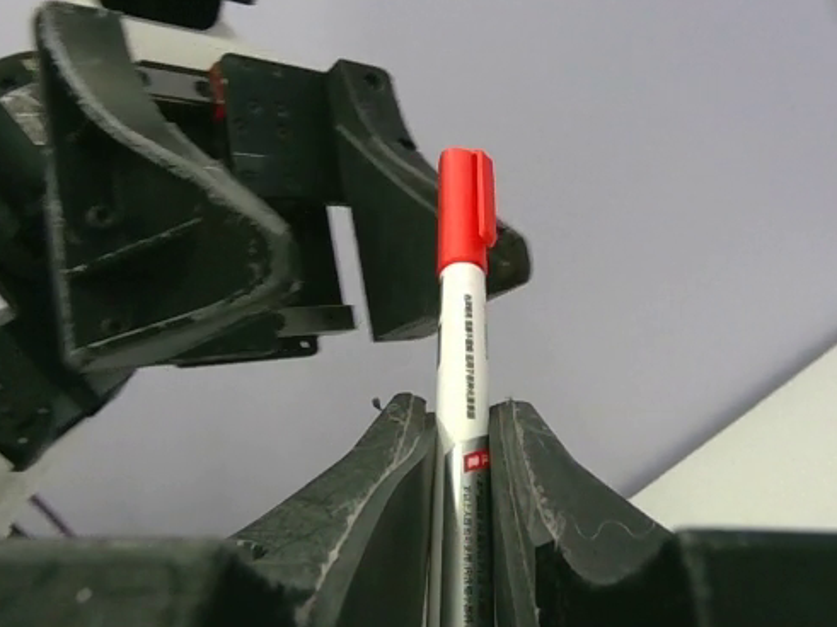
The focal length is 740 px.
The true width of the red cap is 0.5 inches.
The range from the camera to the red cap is 6.9 inches.
